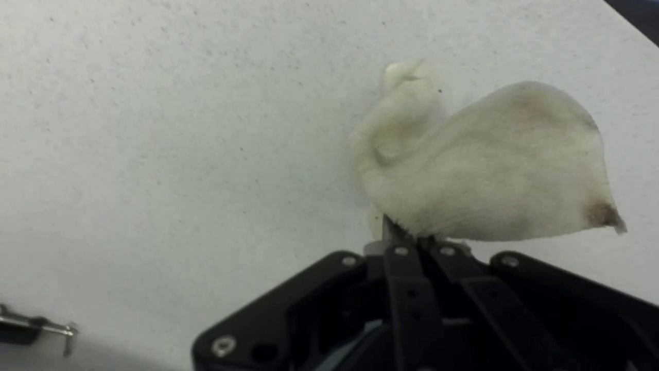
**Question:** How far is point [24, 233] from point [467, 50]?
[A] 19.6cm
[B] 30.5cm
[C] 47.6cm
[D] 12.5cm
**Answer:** C

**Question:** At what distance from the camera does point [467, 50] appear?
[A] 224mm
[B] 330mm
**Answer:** B

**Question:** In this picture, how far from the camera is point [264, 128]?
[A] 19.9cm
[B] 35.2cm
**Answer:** B

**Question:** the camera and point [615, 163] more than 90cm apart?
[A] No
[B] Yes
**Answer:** A

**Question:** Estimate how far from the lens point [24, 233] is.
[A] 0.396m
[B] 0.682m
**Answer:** A

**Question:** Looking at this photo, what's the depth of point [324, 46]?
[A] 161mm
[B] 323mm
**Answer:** B

